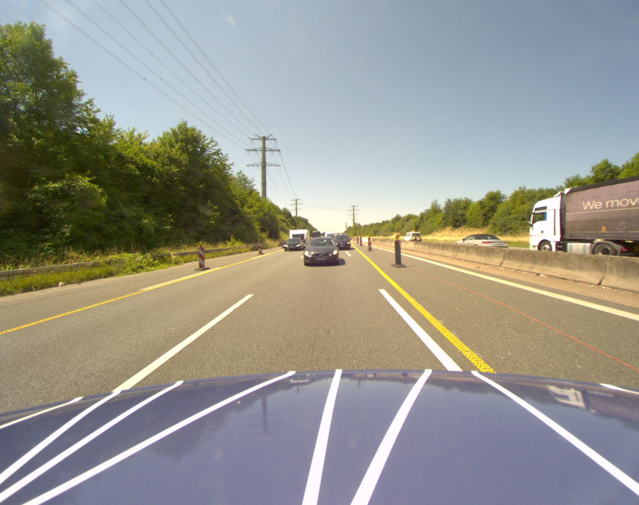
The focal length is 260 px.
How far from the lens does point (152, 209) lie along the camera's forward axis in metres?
24.8

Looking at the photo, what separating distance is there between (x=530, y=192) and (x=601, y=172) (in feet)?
30.2

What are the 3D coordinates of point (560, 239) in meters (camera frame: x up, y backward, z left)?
(0.75, -14.65, -14.38)

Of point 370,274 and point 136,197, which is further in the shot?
point 136,197

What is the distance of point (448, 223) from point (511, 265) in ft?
213

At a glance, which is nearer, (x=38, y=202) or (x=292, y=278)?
(x=292, y=278)

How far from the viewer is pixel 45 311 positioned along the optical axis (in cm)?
745

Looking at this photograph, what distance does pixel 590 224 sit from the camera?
1276 cm

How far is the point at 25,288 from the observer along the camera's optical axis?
10.0 meters

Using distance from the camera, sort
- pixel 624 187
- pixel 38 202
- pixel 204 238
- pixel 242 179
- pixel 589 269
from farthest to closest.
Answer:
pixel 242 179 → pixel 204 238 → pixel 38 202 → pixel 624 187 → pixel 589 269

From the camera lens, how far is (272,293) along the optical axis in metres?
7.90

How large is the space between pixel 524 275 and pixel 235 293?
9.82m

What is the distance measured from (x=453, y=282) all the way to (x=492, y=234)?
43.3m

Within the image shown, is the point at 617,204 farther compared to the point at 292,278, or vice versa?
the point at 617,204

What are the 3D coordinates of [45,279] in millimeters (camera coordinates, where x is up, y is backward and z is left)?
(-950, -10834, 10180)

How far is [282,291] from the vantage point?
8255 millimetres

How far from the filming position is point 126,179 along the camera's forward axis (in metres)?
25.7

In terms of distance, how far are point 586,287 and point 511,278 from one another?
6.66 ft

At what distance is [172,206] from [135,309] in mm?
23694

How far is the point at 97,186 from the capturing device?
18.7 metres

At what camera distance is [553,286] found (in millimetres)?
7144

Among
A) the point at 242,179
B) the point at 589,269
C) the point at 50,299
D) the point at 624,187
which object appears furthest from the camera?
the point at 242,179

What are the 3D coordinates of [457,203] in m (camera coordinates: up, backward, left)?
(12.30, -62.84, -34.70)
